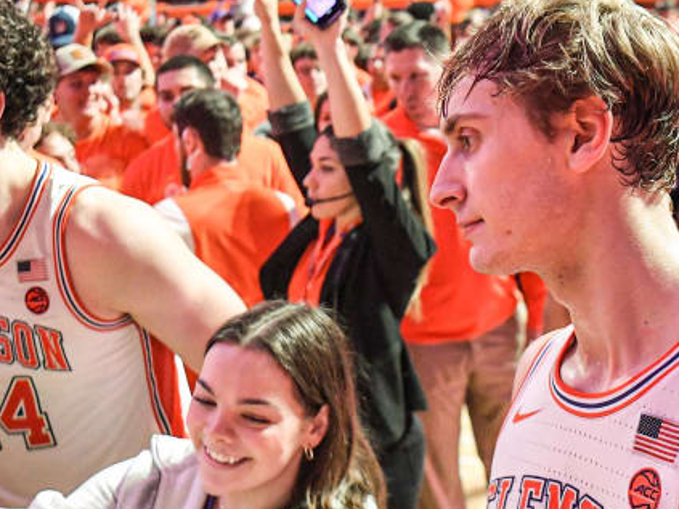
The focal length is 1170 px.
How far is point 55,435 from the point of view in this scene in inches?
95.1

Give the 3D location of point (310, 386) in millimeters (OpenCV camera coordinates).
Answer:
(-53, 240, 2126)

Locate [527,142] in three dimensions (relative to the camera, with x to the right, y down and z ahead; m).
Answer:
(0.22, -0.13, 1.38)

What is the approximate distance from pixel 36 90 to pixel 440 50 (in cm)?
292

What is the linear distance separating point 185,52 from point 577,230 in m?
6.01

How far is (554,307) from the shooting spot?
356 cm

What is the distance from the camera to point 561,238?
4.57 ft

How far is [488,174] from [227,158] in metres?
3.28

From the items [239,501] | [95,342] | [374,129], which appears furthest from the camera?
[374,129]

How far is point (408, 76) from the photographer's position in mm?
5050

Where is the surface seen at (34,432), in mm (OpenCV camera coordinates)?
(-638, 373, 2413)

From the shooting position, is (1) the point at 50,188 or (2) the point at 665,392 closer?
(2) the point at 665,392

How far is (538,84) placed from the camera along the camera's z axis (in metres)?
1.37

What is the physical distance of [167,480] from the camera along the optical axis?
6.70 feet

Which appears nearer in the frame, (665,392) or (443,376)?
(665,392)

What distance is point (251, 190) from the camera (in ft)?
14.4

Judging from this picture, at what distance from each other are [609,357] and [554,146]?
26cm

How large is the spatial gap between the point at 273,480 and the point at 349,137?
166 cm

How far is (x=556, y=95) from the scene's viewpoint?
53.9 inches

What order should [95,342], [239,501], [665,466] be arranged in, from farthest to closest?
[95,342]
[239,501]
[665,466]

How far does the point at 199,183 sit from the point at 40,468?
219cm

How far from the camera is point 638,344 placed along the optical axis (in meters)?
1.36

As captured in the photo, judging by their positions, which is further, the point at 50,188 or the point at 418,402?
the point at 418,402
